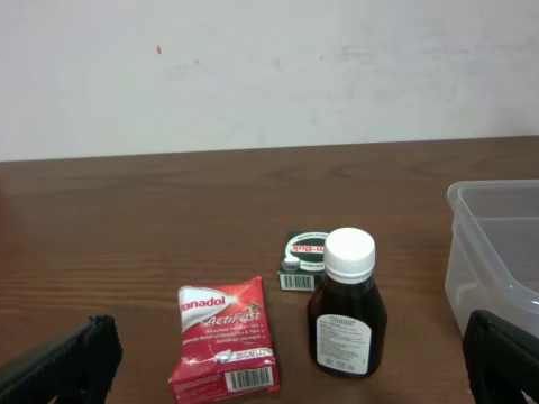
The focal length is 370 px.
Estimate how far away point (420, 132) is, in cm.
60.0
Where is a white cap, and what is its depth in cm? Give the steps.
Pixel: (348, 242)
Edges: (349, 228), (349, 283)
Size in pixels = 283 − 228 = 55 px
True size ≈ 3.3 cm
Depth = focal length × true size ÷ size in pixels = 370 × 3.3 ÷ 55 = 22.2 cm
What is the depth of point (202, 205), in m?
0.476
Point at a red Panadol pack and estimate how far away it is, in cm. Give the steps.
Pixel: (226, 368)
Edges: (182, 346), (268, 332)
Size in pixels = √((268 − 182)² + (346 − 332)²) = 87 px
True size ≈ 5.9 cm
Depth = focal length × true size ÷ size in pixels = 370 × 5.9 ÷ 87 = 25.1 cm
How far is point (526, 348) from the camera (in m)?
0.072
